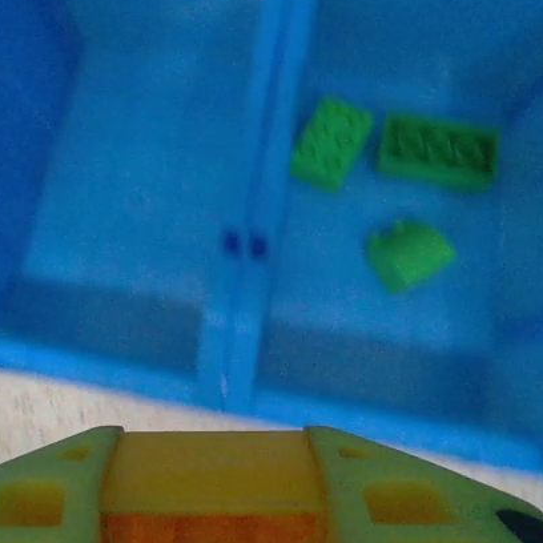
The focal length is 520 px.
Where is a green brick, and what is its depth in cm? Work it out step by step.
Position in the image: (454, 156)
Edge pixels: (382, 142), (497, 163)
Span in pixels = sqrt((497 - 382)^2 + (163 - 142)^2) = 117 px
Real span ≈ 6.4 cm
Depth = focal length * real span / span in pixels = 520 * 6.4 / 117 = 28.4 cm
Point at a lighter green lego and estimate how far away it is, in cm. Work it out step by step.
Position in the image: (333, 140)
Edge pixels: (311, 183), (349, 107)
Span in pixels = sqrt((349 - 311)^2 + (183 - 107)^2) = 85 px
Real span ≈ 5.2 cm
Depth = focal length * real span / span in pixels = 520 * 5.2 / 85 = 31.8 cm
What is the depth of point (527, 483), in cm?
27.0
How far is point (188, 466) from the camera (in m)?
0.08
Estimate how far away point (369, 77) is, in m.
0.32
